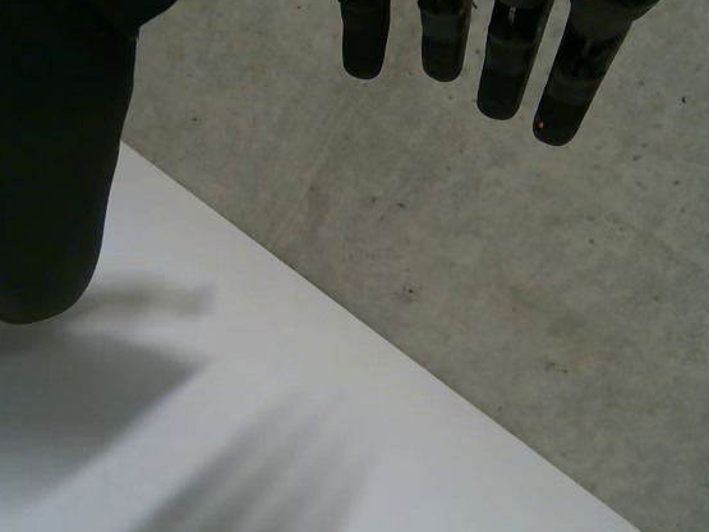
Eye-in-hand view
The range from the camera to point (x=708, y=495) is 612 millimeters.
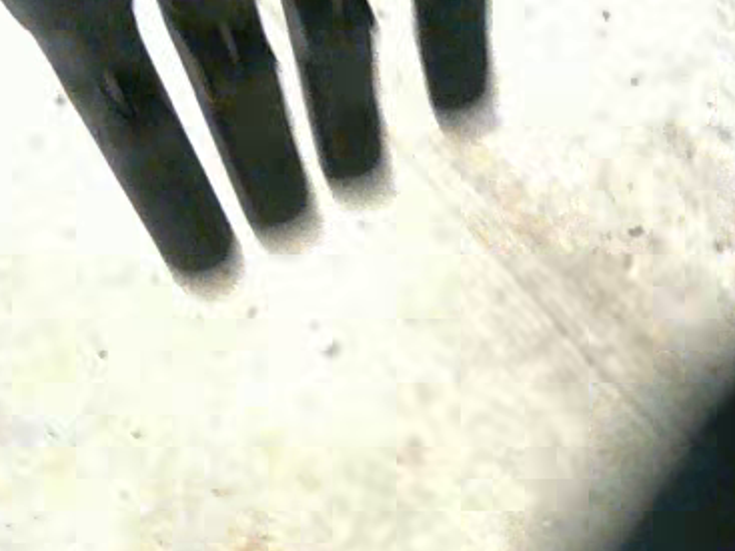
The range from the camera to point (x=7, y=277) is 561 millimeters.
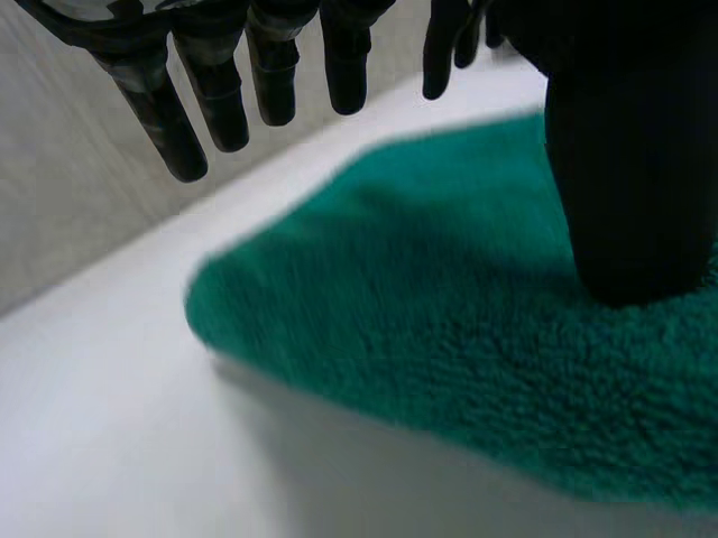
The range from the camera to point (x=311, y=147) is 659 millimeters.
